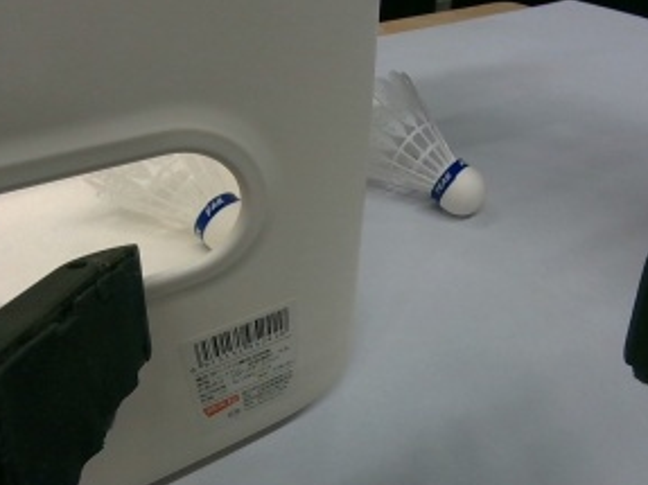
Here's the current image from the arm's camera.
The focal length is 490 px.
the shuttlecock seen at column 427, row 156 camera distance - 0.255 metres.
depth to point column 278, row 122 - 0.104 metres.
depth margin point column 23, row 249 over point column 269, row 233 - 0.125 metres.
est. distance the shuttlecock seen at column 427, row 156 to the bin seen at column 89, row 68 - 0.200 metres.
